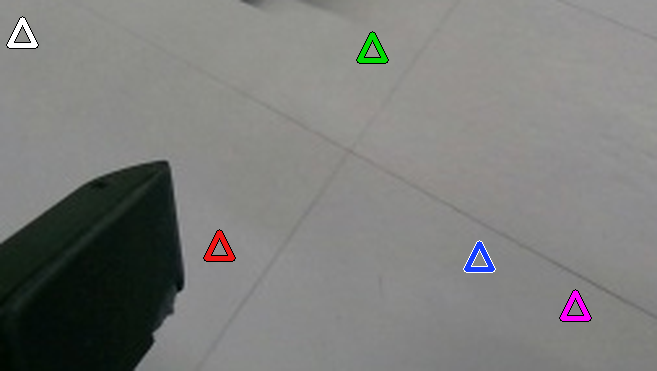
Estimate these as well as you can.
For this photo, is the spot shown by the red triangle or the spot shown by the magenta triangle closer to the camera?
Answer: the spot shown by the magenta triangle
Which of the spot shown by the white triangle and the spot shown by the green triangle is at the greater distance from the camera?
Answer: the spot shown by the white triangle
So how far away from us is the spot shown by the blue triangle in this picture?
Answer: approx. 174 mm
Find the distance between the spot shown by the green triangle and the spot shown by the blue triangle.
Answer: approx. 87 mm
